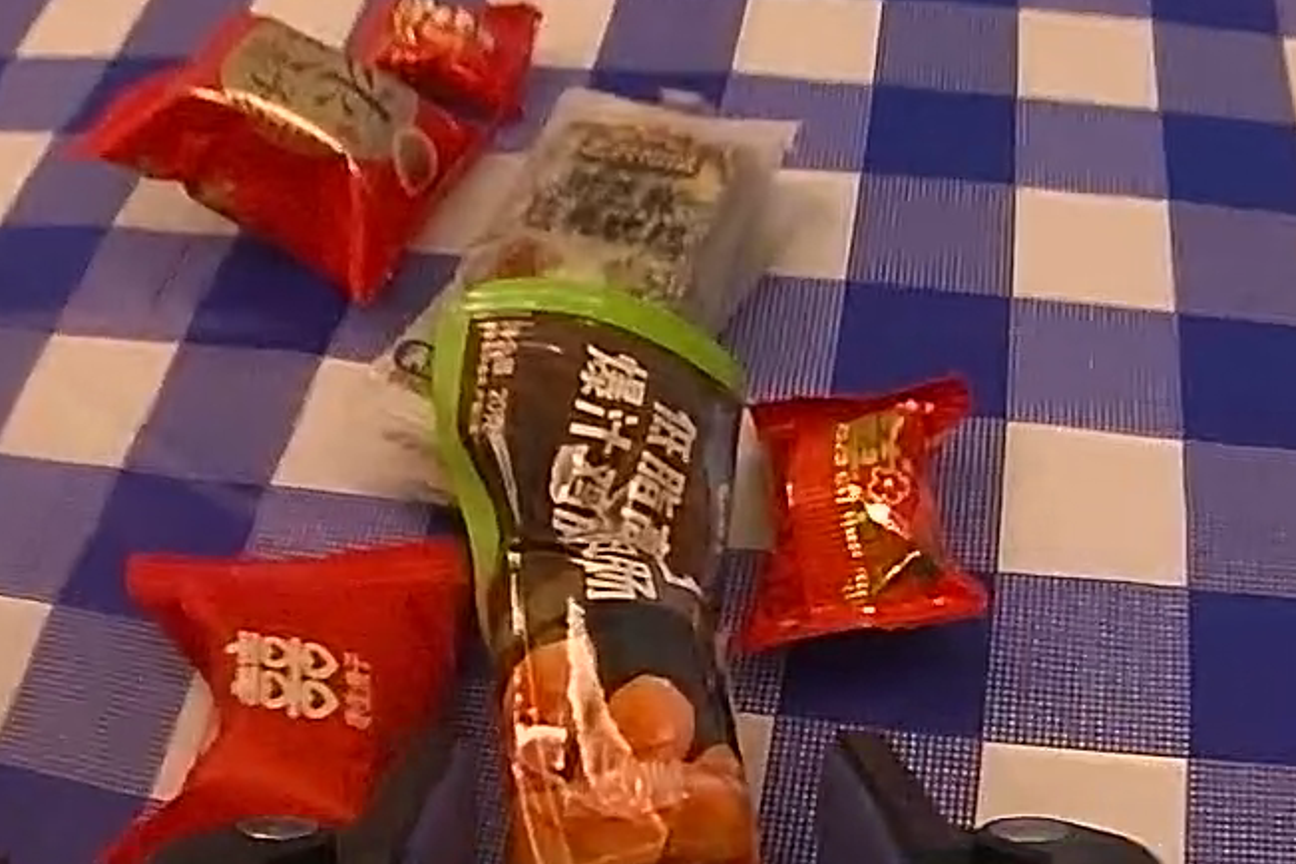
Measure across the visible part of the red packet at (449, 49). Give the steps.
Physical size ≈ 3.4 cm
Endpoints: (362, 27), (528, 69)
Apparent size = √((528 − 362)² + (69 − 27)²) = 171 px
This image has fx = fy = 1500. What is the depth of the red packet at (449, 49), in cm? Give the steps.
Depth = focal length × physical size ÷ apparent size = 1500 × 3.4 ÷ 171 = 29.8 cm
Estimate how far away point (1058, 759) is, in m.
0.190
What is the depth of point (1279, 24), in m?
0.285
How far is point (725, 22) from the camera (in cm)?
29.8
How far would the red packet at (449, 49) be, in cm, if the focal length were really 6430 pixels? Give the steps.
Depth = focal length × physical size ÷ apparent size = 6430 × 3.4 ÷ 171 = 127.8 cm
